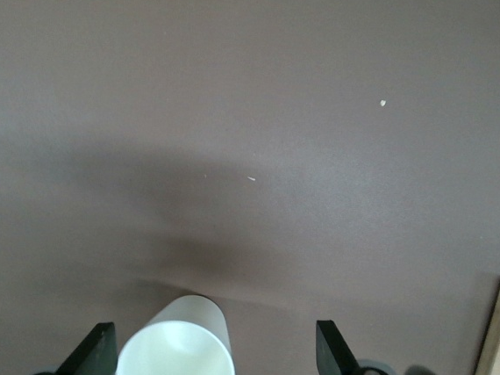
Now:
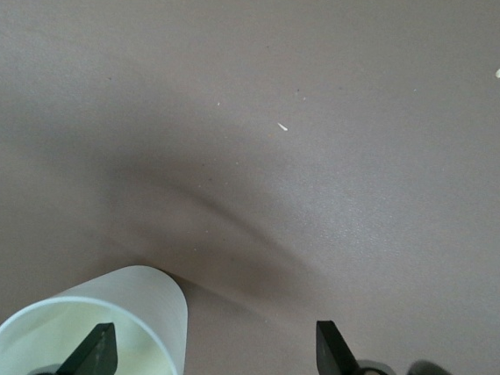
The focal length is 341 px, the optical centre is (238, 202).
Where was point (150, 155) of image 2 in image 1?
[171, 221]
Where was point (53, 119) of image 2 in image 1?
[101, 216]
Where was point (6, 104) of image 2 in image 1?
[68, 214]
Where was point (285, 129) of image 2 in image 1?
[254, 179]
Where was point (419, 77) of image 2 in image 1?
[332, 120]
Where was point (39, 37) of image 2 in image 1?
[79, 166]
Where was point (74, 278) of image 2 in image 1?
[143, 317]
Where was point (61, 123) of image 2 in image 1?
[107, 217]
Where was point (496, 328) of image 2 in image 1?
[436, 270]
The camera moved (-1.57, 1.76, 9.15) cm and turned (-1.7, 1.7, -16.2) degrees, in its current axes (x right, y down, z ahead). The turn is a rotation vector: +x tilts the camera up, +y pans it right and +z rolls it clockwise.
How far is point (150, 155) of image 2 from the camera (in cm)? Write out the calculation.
In image 1: (171, 221)
Lens distortion: small
With the camera's turn undone = (171, 221) rotated by (1.7, -1.7, 16.2) degrees = (159, 190)
Disparity in y = 190 − 155 = 35 px
Pixels from centre = 190 − 202 = -12 px
Depth = (focal length × move down − pixels from centre × move ahead) / disparity = (341 × 1.76 − (-12) × 9.15) / 35 = (600.16 − (-109.8)) / 35 = 709.96 / 35 = 20.3 cm
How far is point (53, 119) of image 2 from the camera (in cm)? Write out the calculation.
In image 1: (101, 216)
Lens distortion: small
With the camera's turn undone = (101, 216) rotated by (1.7, -1.7, 16.2) degrees = (92, 165)
Disparity in y = 165 − 119 = 46 px
Pixels from centre = 165 − 202 = -37 px
Depth = (focal length × move down − pixels from centre × move ahead) / disparity = (341 × 1.76 − (-37) × 9.15) / 46 = (600.16 − (-338.55)) / 46 = 938.71 / 46 = 20.4 cm
